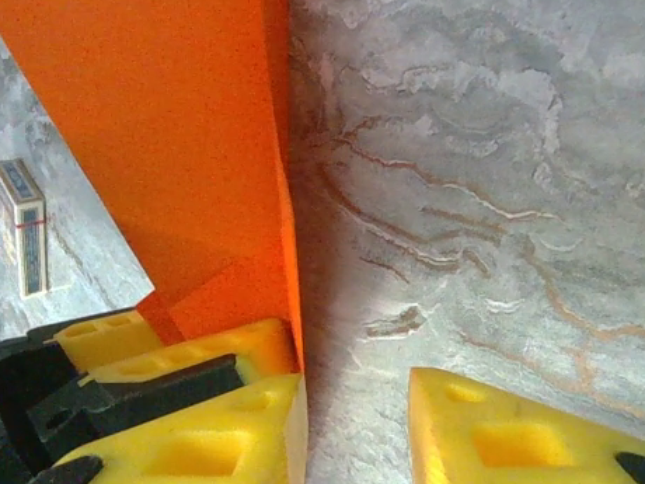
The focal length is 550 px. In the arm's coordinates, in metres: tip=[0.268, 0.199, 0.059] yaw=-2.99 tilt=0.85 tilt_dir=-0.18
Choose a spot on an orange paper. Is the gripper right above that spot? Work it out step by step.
Orange paper: pixel (170, 105)
Spot straight below the gripper: (506, 317)
Offset right in the image ≈ -0.099 m
Offset up in the image ≈ 0.047 m
Image right, in the arm's axes = (cos(yaw), sin(yaw)) = (cos(-2.99), sin(-2.99)) = (-0.989, -0.151)
Image up, in the arm's axes = (-sin(yaw), cos(yaw)) = (0.151, -0.989)
Move = offset right × image right + offset up × image up = -0.099 × (-0.989, -0.151) + 0.047 × (0.151, -0.989) = (0.105, -0.032) m
Target = tip + move = (0.268, 0.199) + (0.105, -0.032) = (0.373, 0.167) m
Length of the move = √(0.105² + (-0.032)²) = 0.110 m
Lined up (within 0.02 m)? 0.110 ≥ 0.02, so no
